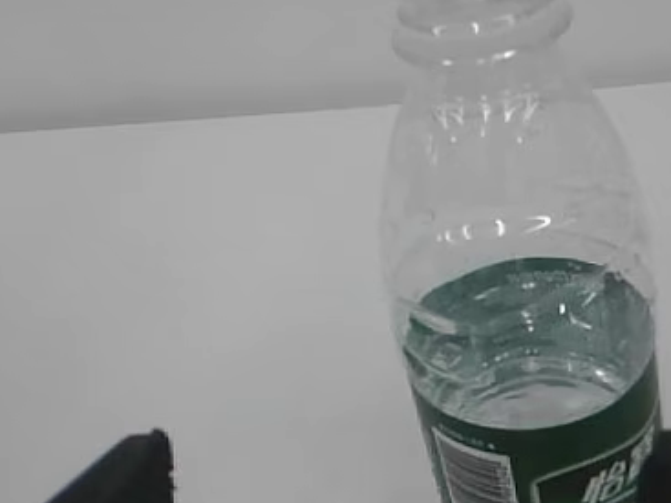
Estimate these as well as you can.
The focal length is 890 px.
What's the distance to the surface at (275, 24) from the camera position? Answer: About 21.1 inches.
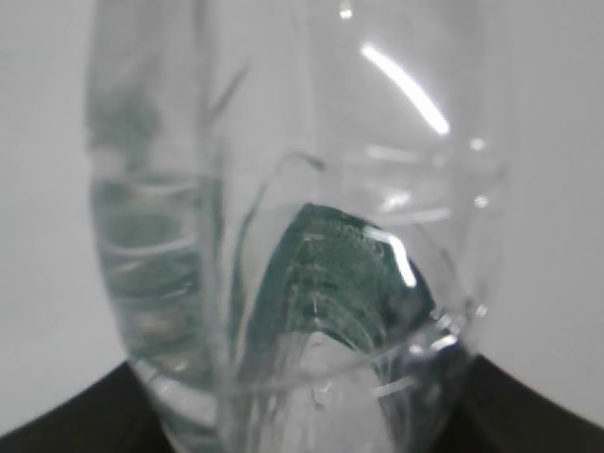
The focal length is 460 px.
What's the distance to the surface at (379, 58) from the camera position? Answer: About 13.8 inches.
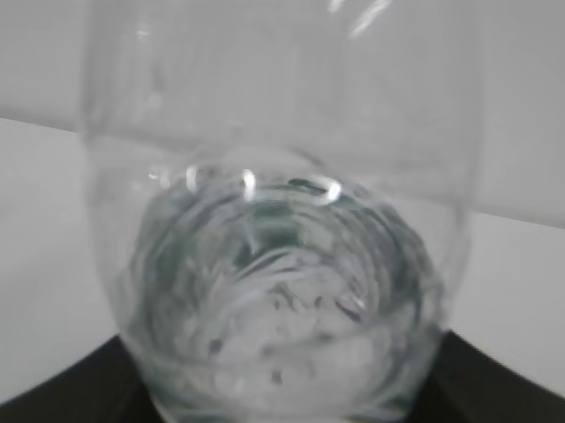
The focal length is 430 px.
What's the distance to the surface at (550, 21) from the camera position? Answer: About 15.1 inches.
